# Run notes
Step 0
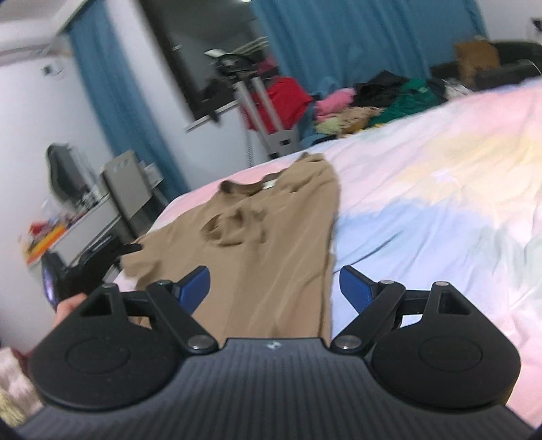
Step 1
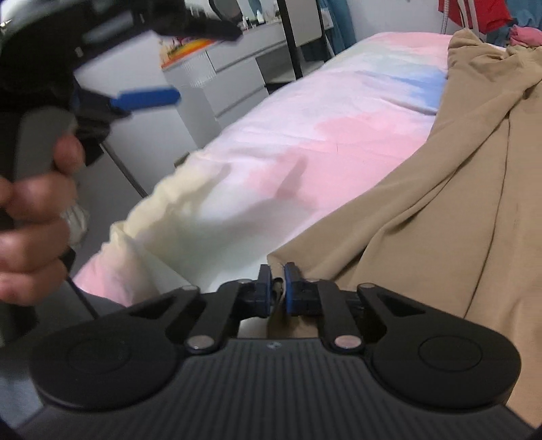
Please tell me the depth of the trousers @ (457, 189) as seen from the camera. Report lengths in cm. Depth: 16.3cm.
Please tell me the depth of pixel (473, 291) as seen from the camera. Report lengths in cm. Around 11.2cm.
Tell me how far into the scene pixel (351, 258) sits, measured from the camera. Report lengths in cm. Approximately 16.0cm.
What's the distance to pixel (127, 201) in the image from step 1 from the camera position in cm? Around 125.2cm.
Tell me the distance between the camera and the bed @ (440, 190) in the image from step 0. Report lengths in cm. The depth is 30.5cm.
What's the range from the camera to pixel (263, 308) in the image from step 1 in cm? Around 9.0cm.
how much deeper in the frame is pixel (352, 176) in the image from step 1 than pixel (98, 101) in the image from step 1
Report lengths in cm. Roughly 6.4cm farther from the camera.
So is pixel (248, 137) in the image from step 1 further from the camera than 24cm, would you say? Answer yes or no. Yes
